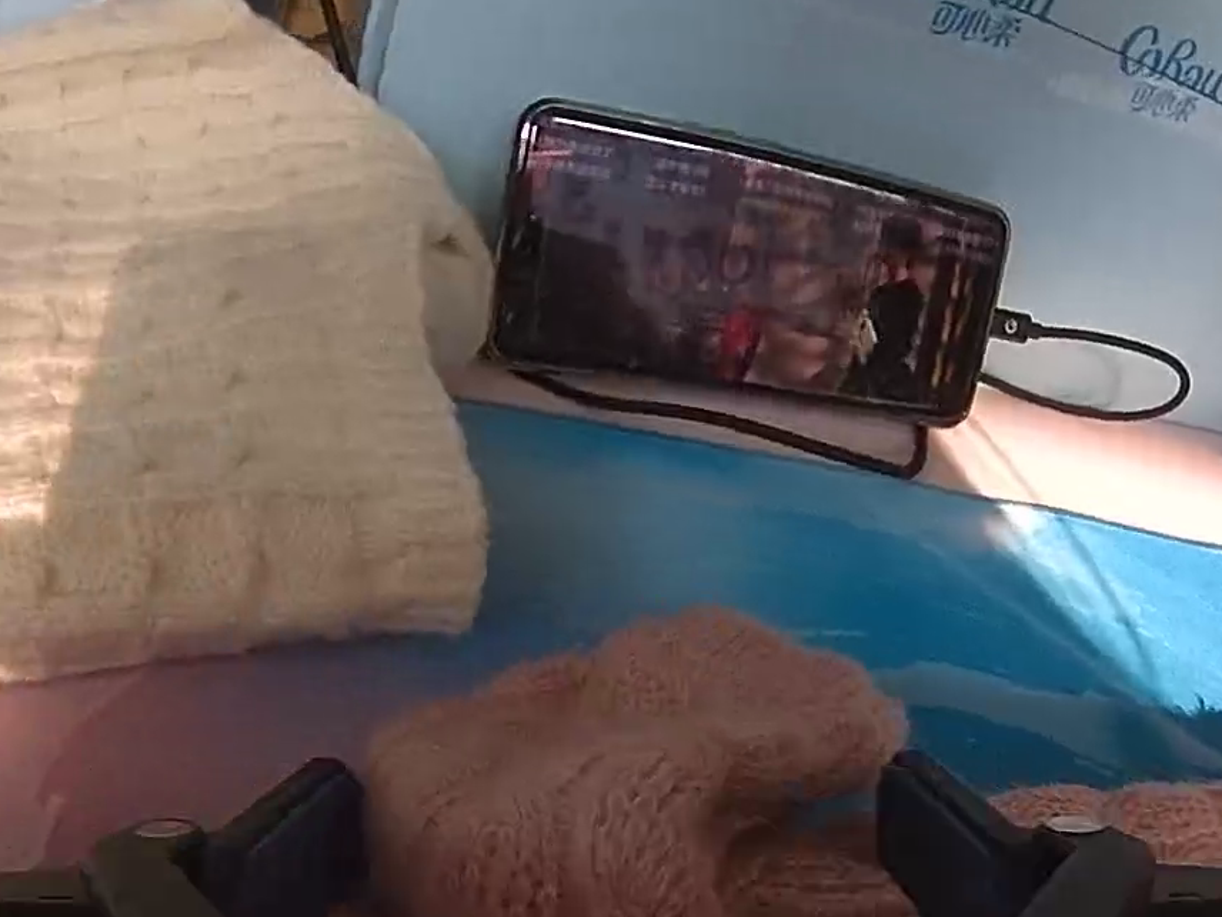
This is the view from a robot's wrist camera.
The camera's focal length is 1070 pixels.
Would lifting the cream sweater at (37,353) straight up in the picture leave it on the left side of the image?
yes
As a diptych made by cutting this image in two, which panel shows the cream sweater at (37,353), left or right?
left
